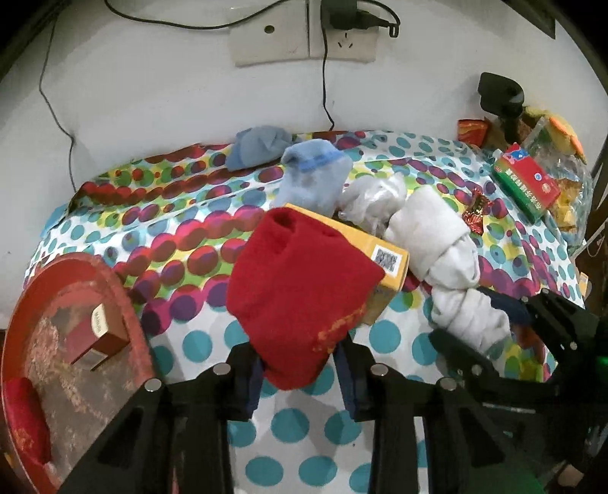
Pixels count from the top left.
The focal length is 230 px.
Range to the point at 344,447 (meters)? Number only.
0.111

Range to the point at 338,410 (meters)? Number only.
0.126

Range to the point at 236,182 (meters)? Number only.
0.240

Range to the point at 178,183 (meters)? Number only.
0.249

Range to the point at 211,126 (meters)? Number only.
0.246

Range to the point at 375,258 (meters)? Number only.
0.125

